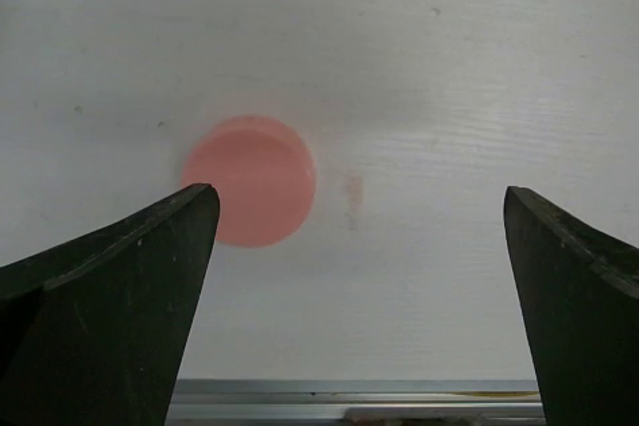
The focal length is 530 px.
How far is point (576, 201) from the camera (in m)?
0.253
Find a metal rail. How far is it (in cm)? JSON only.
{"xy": [360, 402], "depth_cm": 28.3}
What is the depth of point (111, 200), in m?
0.233
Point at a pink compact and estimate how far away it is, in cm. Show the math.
Pixel: (248, 179)
Edges: (218, 126), (290, 234)
Span in pixels = √((290 − 218)² + (234 − 126)²) = 130 px
Actual span ≈ 5.4 cm
Distance from the camera = focal length × actual span ÷ span in pixels = 530 × 5.4 ÷ 130 = 22.0 cm
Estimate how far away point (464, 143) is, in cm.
23.9
